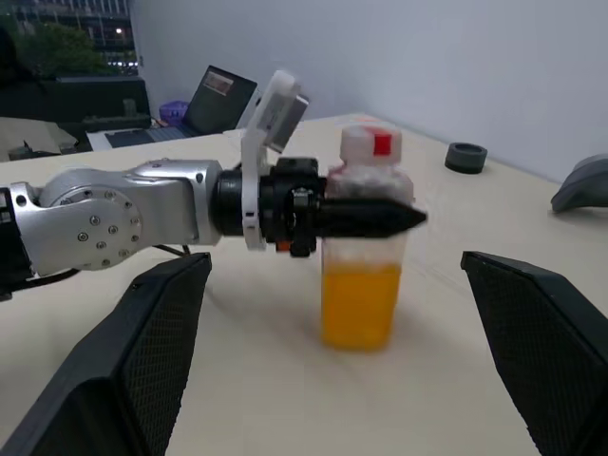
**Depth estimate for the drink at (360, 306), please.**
Looks like 27.2 cm.

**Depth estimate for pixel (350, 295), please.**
Looks like 26.8 cm.

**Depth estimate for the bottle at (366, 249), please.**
Looks like 24.9 cm.

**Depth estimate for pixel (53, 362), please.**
Looks like 26.8 cm.

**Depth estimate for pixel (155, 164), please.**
Looks like 25.5 cm.

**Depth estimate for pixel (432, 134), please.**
Looks like 79.5 cm.

